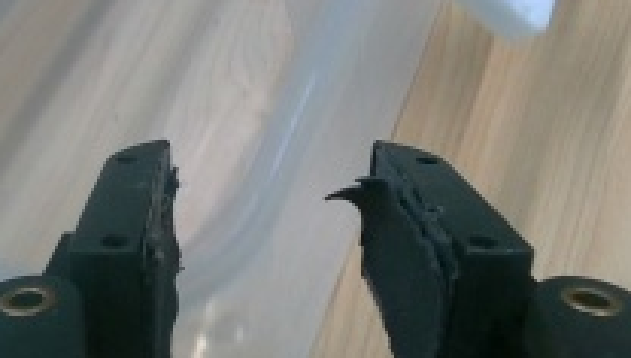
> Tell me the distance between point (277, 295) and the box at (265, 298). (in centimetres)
0.4 centimetres.
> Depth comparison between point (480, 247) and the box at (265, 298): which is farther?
The box at (265, 298).
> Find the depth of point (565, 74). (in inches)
10.2 inches.
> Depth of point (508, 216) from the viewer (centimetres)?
23.0 centimetres.
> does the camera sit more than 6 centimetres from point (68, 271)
Yes.
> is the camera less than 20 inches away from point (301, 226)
Yes.
